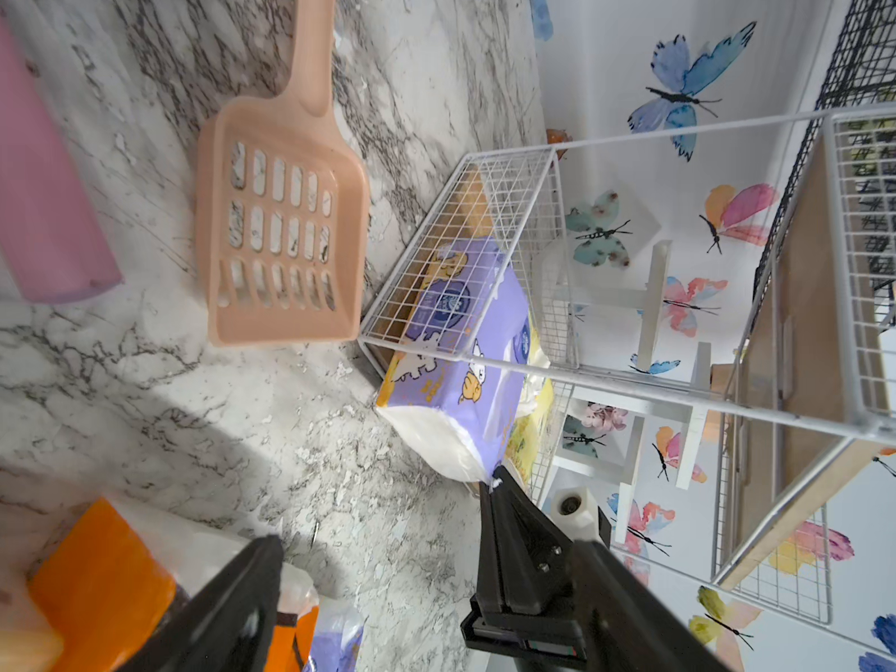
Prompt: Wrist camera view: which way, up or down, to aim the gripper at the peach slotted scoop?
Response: up

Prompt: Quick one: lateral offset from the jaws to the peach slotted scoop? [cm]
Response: 7.2 to the left

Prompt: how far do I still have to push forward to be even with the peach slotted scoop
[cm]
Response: 14.1

